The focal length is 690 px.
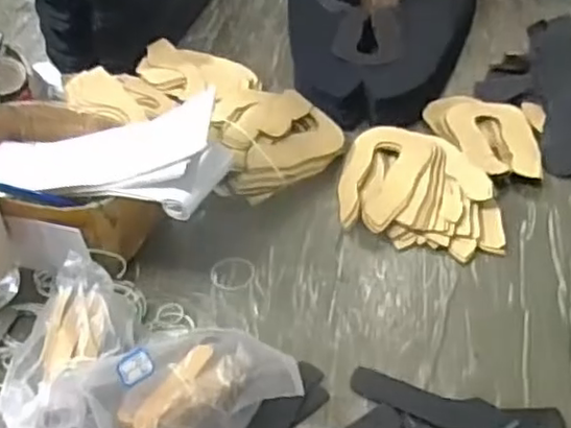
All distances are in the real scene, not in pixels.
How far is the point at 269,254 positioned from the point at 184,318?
113mm

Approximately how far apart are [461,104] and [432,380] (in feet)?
1.241

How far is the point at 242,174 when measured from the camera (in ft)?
2.177

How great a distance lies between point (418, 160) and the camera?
72.3 cm

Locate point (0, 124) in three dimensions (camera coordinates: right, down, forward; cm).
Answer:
(-29.1, -9.0, 67.9)

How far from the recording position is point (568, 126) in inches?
30.05

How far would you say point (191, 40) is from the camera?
3.152 ft

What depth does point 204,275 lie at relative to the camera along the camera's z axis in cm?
64.2

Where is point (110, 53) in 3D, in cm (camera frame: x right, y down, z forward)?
(-22.5, -20.2, 86.5)

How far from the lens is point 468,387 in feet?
1.808

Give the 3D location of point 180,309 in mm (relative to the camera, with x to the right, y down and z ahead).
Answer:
(-95, 86, 602)

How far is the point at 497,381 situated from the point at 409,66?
0.403 metres

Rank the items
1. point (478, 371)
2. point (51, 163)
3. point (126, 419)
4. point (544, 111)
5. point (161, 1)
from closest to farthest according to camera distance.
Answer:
point (126, 419) < point (478, 371) < point (51, 163) < point (544, 111) < point (161, 1)

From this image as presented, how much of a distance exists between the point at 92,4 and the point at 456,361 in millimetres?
586

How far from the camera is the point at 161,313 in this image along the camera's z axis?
0.596m

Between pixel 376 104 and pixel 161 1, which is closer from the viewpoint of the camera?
pixel 376 104

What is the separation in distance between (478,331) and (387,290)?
0.083 meters

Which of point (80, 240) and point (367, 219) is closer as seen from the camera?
point (80, 240)

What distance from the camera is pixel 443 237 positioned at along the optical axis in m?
0.665

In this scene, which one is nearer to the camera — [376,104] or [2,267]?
[2,267]

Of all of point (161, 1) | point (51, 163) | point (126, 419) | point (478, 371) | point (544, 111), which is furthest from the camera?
point (161, 1)

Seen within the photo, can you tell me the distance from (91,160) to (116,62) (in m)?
0.284

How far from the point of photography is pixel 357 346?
0.579 metres
